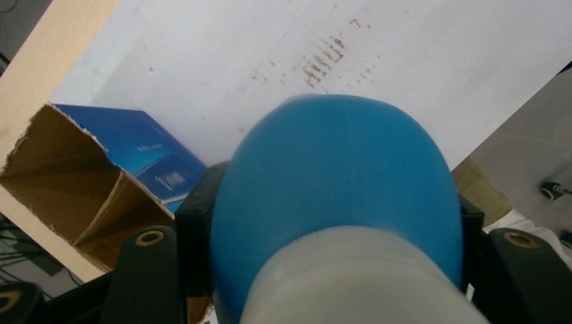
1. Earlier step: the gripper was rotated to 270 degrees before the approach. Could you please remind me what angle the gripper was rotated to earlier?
270 degrees
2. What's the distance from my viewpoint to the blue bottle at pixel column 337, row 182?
The camera is 69 millimeters from the blue bottle at pixel column 337, row 182.
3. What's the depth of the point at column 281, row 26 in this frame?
396 millimeters from the camera.
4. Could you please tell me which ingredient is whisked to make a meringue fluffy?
Egg whites
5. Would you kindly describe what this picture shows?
A rounded blue object with a white end is held between black gripper fingers above a white, brown-marked surface, with an open cardboard box to the left.
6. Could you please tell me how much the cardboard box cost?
I'm sorry, but I can't tell its price from the photo.
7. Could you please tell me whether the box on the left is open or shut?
It is open.
